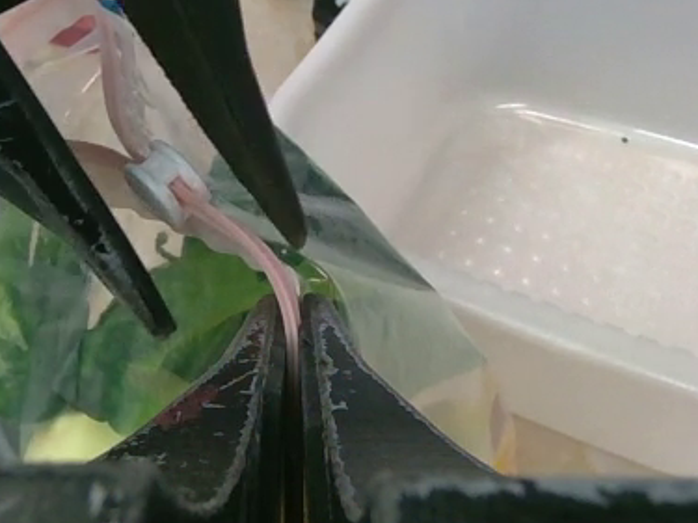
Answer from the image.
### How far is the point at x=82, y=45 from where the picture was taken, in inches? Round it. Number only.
6

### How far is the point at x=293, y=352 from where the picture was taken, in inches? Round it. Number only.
5

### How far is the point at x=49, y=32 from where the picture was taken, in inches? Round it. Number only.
6

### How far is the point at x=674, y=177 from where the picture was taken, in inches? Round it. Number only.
20

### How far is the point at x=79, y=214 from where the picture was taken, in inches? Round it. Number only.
5

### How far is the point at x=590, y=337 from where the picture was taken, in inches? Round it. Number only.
12

